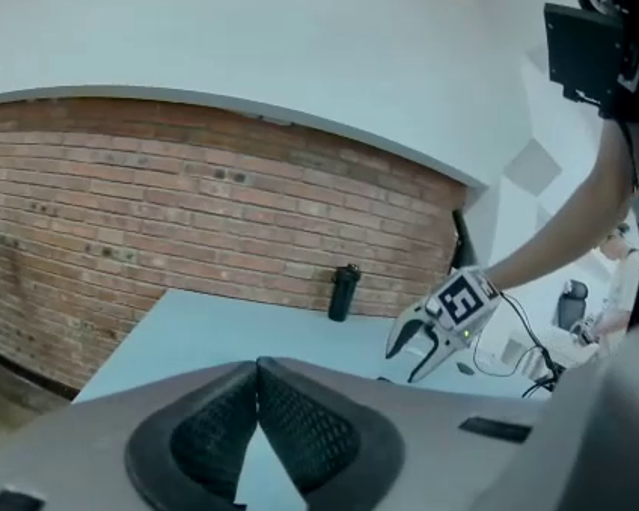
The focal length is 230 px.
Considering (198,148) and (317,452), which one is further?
(198,148)

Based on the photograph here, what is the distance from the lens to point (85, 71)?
35.0 centimetres

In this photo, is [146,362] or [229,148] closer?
[146,362]

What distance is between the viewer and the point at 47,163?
0.435 meters

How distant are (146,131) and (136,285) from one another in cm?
56.9

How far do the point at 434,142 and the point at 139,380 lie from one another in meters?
1.115

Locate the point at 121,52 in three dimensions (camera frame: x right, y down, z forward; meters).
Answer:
(-0.579, -0.668, 0.387)

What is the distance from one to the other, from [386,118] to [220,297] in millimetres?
861

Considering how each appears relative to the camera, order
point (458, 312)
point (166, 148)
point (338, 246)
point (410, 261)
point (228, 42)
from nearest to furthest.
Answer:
point (458, 312), point (228, 42), point (166, 148), point (338, 246), point (410, 261)

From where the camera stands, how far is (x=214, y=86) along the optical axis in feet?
1.733

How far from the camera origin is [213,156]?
0.678 meters

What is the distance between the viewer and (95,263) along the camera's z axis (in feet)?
1.903

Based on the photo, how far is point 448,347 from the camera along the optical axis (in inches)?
13.36

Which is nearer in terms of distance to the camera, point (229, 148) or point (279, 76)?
point (279, 76)

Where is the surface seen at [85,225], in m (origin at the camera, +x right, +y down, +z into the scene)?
(-0.833, -0.106, 0.544)

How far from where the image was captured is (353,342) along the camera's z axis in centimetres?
70.2

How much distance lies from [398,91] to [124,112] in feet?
3.273

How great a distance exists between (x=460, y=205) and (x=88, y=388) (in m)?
1.429

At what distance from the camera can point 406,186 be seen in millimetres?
956

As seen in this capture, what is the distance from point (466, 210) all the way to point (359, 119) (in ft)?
2.472

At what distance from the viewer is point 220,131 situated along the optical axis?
67.2 centimetres

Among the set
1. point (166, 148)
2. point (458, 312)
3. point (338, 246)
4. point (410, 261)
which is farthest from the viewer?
point (410, 261)

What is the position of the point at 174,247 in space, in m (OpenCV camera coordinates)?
(-0.497, -0.023, 0.681)
